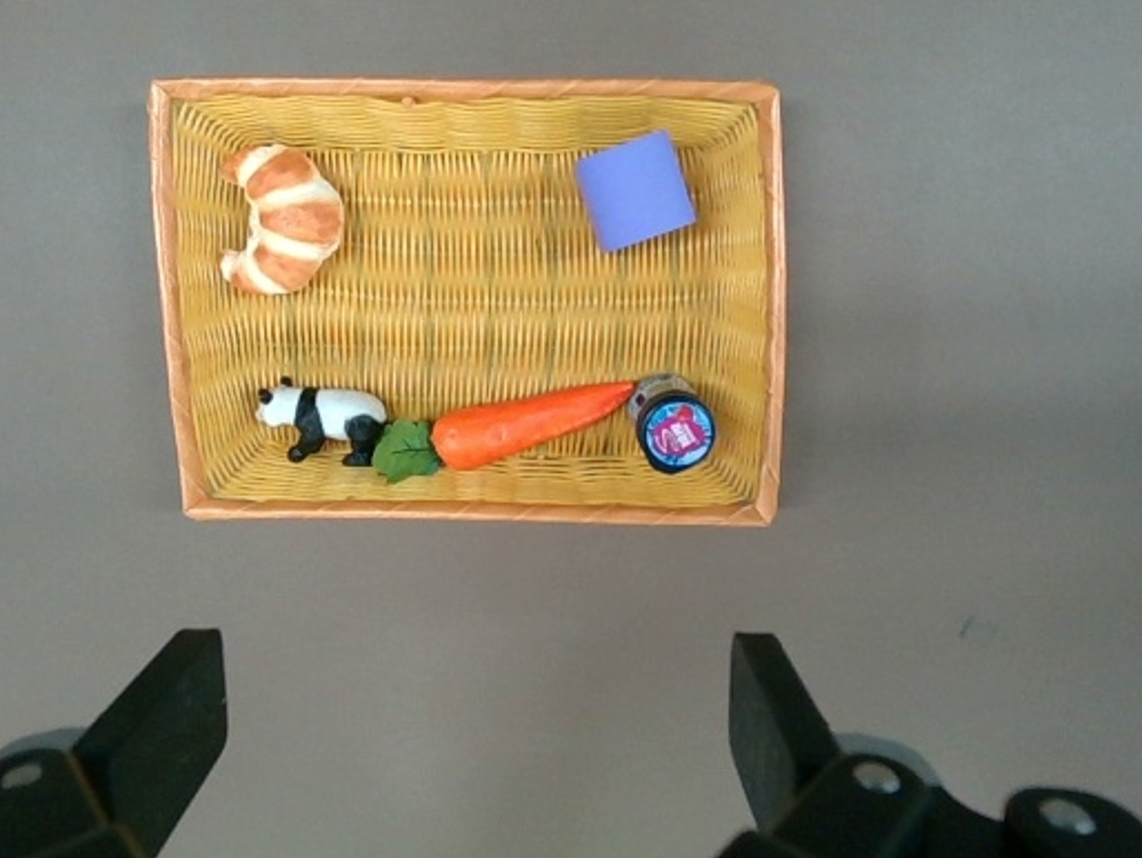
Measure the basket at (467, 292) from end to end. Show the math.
Real span ≈ 39.8 cm
Edge pixels: (162, 299), (784, 303)
Apparent span = sqrt((784 - 162)^2 + (303 - 299)^2) = 622 px
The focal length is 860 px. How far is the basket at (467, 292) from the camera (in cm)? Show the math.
Distance from the camera = focal length * real span / apparent span = 860 * 39.8 / 622 = 55.0 cm
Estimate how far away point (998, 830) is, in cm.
10.0
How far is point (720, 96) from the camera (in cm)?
53.2
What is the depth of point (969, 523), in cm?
63.6
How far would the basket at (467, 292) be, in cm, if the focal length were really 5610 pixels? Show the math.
Distance from the camera = focal length * real span / apparent span = 5610 * 39.8 / 622 = 359.0 cm
